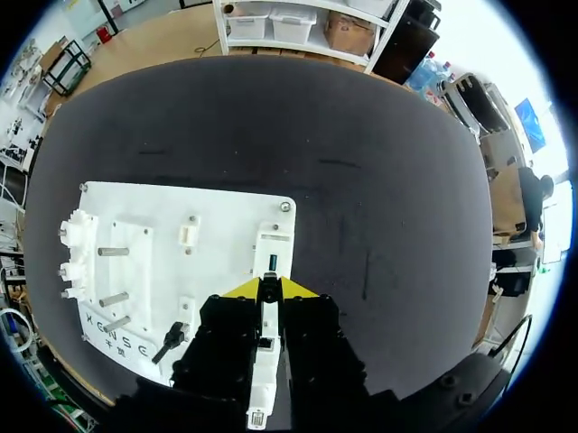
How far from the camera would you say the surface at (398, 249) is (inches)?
About 7.2 in.
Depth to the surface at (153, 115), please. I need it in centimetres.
Roughly 19.1 cm from the viewpoint.
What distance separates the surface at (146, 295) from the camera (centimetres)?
Estimated at 14.7 cm.
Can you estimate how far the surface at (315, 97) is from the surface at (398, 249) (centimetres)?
It comes to 20.8 cm.
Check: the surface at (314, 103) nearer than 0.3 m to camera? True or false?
true
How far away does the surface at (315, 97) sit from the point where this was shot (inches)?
I'd estimate 8.2 in.
